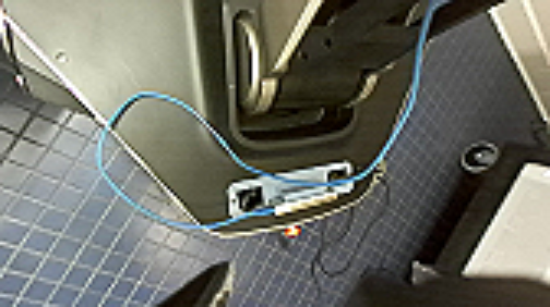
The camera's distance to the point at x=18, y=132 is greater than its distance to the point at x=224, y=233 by 14 cm.
